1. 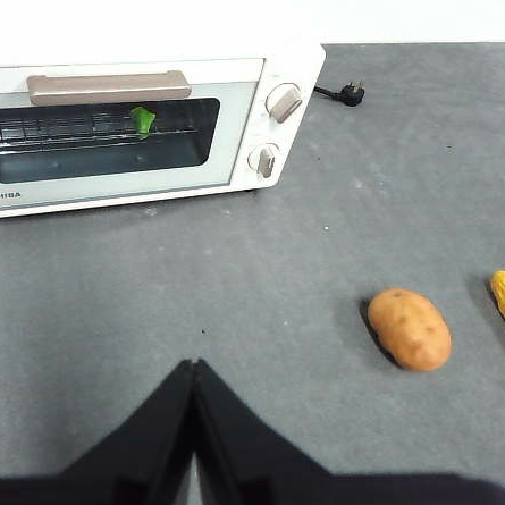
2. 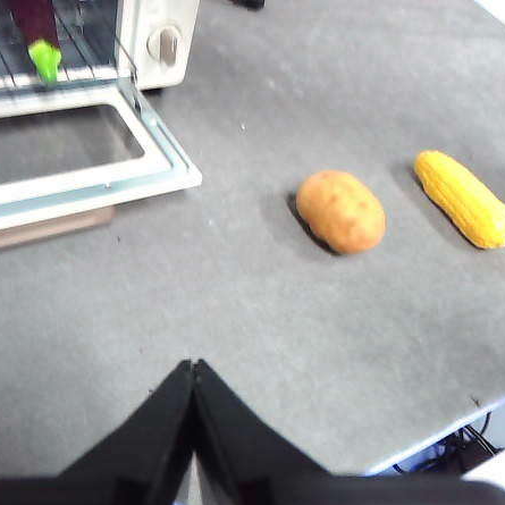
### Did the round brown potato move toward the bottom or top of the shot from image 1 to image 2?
Top

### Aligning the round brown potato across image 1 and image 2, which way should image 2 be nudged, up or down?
Down

